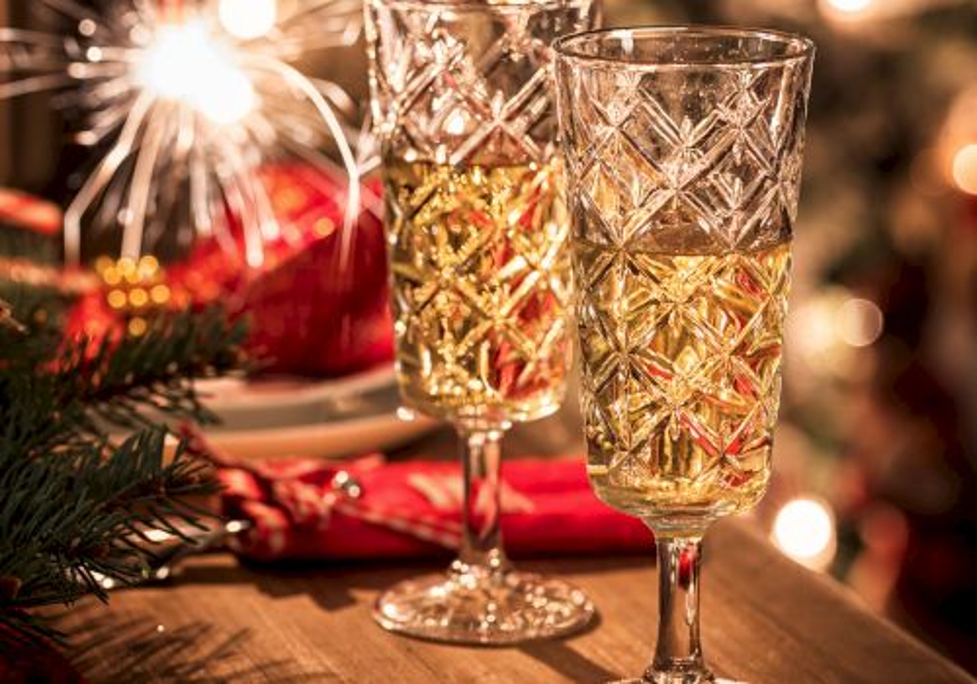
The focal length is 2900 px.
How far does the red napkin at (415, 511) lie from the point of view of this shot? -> 96.1 cm
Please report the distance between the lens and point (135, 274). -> 112.4 cm
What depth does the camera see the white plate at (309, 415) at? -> 103.6 cm
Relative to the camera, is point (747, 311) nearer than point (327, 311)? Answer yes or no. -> Yes
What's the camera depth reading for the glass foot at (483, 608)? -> 91.0 cm
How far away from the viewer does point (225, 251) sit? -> 116.2 cm
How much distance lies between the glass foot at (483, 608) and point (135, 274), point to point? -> 27.6 cm
